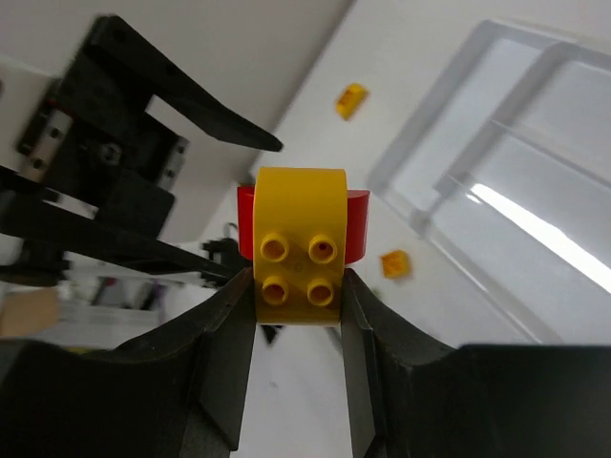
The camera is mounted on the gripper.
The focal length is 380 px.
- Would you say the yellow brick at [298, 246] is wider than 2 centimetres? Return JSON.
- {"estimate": true}
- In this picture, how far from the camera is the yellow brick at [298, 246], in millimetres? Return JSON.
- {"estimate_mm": 127}
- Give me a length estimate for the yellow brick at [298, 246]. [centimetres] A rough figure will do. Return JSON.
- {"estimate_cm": 6}
